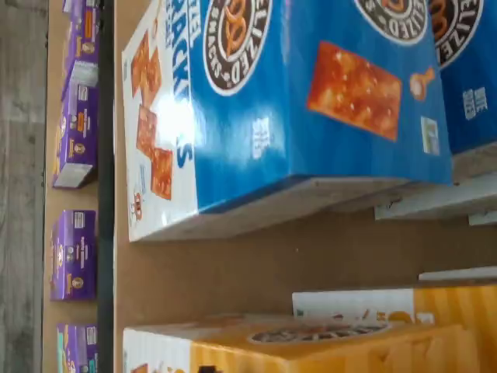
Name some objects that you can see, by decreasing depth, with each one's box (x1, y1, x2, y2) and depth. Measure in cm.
- purple box: [61, 0, 99, 97], 79.7 cm
- purple box: [52, 84, 99, 188], 76.6 cm
- purple box: [50, 210, 96, 300], 73.0 cm
- purple box: [57, 324, 98, 373], 70.6 cm
- blue snack box: [429, 0, 497, 154], 23.5 cm
- yellow snack box: [293, 284, 497, 372], 22.6 cm
- blue snack box: [122, 0, 451, 240], 17.4 cm

